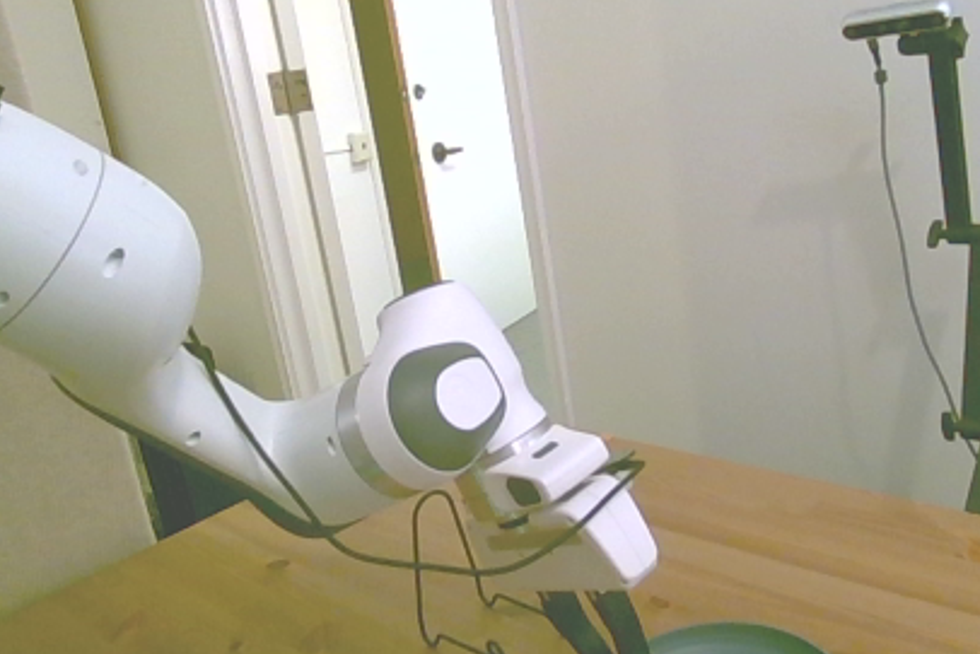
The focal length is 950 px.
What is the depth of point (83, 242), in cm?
44.8
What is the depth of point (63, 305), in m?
0.452
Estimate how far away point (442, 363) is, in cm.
62.6
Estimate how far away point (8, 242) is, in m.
0.430
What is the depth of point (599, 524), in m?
0.654
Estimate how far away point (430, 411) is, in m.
0.607
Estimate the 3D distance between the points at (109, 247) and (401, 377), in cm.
20.4
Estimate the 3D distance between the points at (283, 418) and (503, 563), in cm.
22.7
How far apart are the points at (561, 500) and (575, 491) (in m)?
0.013
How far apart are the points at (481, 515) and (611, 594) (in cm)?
11.3
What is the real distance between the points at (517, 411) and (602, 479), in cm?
8.2
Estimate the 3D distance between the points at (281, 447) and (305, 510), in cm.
4.6
